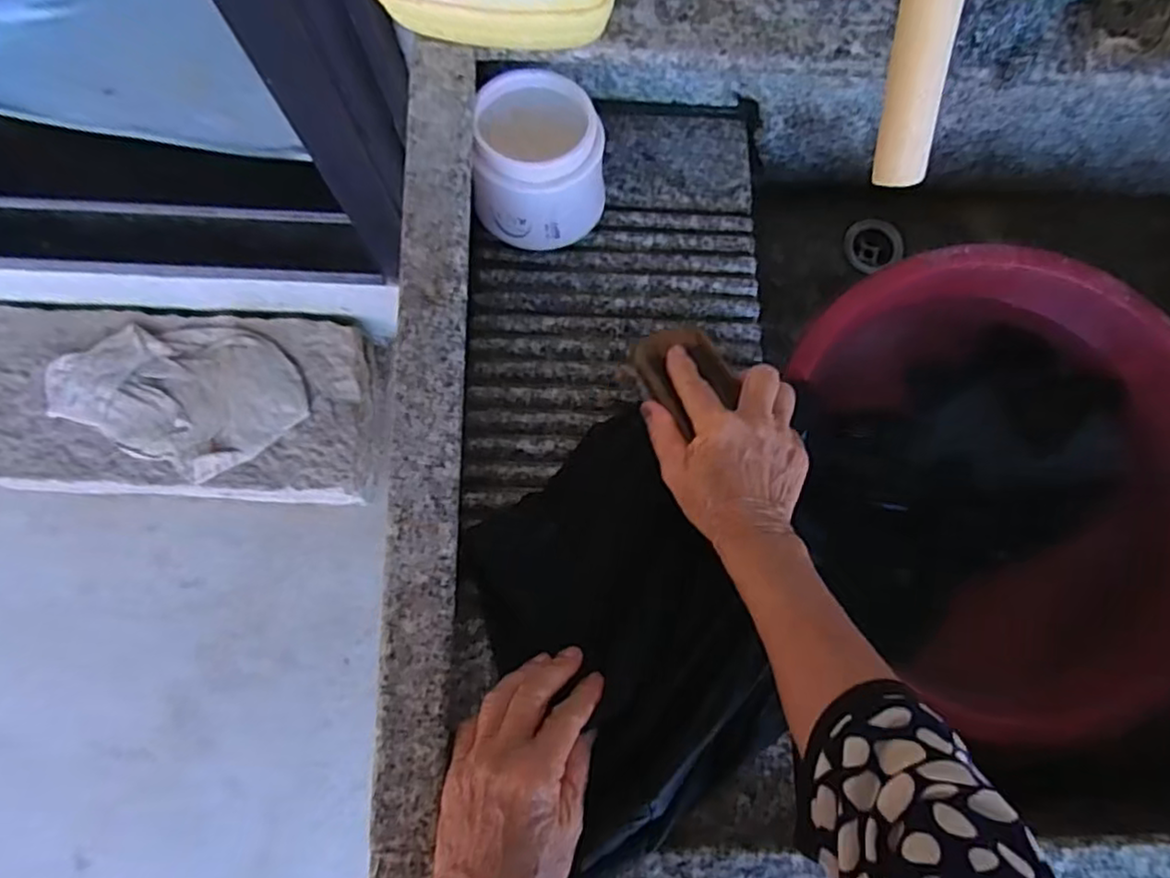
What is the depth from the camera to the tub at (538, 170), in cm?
49.1
